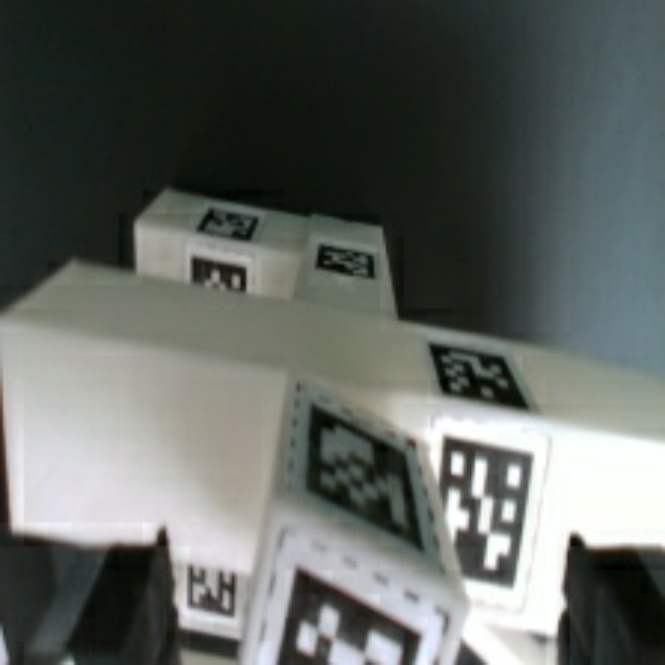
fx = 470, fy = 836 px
Is the spot at pixel (54, 420) less than 5.4 centimetres out from the lens? Write 1 for yes and 0 for no.
0
how far apart the spot at pixel (185, 60) and the spot at pixel (621, 295)
about 18.7 centimetres
nearer the camera? the spot at pixel (455, 271) or the spot at pixel (399, 544)
the spot at pixel (399, 544)
What is the direct line distance between the spot at pixel (455, 40) and the spot at pixel (399, 544)?
about 14.2 centimetres
Depth estimate for the spot at pixel (500, 72), please.
about 18.3 centimetres
distance camera the spot at pixel (185, 60)
about 18.5 centimetres
What depth does the camera see the spot at pixel (621, 295) at?
about 19.8 centimetres
